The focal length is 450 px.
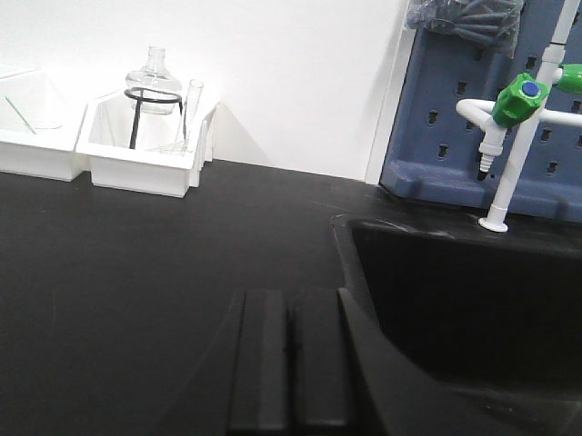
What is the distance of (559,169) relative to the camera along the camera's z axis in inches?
34.24

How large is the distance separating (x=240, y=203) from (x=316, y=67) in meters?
0.307

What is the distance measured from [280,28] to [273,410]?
0.790 metres

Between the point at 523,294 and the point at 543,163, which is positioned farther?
the point at 543,163

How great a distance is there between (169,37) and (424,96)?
461 millimetres

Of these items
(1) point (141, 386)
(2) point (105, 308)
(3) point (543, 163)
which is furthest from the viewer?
(3) point (543, 163)

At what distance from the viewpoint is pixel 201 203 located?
66.2 centimetres

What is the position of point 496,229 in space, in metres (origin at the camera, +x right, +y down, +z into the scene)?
(0.346, 0.043, 0.759)

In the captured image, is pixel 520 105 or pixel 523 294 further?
pixel 523 294

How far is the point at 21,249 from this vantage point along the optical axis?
0.476 m

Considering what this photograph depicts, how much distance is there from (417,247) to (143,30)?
1.903 feet

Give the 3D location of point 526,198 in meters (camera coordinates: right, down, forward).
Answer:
(0.420, -0.010, 0.802)

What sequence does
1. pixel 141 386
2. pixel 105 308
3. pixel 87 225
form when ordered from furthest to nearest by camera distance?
pixel 87 225 → pixel 105 308 → pixel 141 386

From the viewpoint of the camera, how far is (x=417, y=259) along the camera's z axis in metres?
0.718

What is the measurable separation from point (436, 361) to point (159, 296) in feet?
1.832

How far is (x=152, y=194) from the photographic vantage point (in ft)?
2.176

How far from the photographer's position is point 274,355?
0.288 feet

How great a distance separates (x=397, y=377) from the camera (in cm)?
7.9

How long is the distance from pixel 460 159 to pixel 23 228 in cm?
73.3

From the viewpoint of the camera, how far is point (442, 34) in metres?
0.771

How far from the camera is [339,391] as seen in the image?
0.081 meters

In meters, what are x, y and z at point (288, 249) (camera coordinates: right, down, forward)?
(-0.002, 0.059, 0.580)

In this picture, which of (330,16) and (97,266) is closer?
(97,266)
